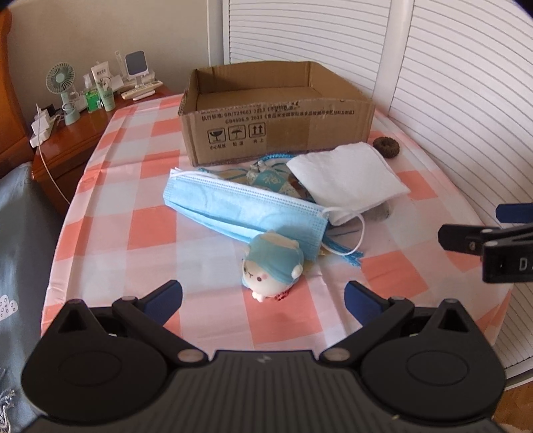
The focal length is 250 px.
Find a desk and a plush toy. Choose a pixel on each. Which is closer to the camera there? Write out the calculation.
Desk: pixel (133, 213), depth ~ 26.0 cm
Plush toy: pixel (271, 262), depth ~ 17.4 cm
Compare the depths: 17.4 < 26.0
Closer: plush toy
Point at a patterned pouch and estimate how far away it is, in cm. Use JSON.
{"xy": [266, 181], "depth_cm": 25.0}
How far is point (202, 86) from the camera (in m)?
0.437
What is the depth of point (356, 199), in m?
0.225
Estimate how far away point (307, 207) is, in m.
0.208
